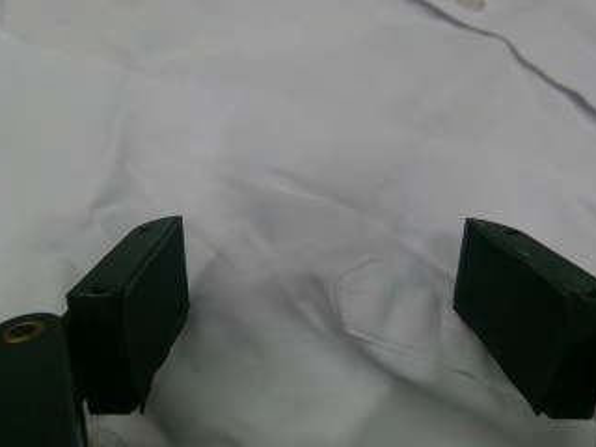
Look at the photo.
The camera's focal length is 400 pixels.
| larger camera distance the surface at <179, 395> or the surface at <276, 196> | the surface at <276, 196> |
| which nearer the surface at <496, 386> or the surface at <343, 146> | the surface at <496, 386> |
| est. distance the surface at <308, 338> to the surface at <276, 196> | 5 centimetres |
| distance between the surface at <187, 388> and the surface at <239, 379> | 1 centimetre |
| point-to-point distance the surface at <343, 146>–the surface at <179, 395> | 8 centimetres |
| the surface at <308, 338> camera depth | 9 centimetres |
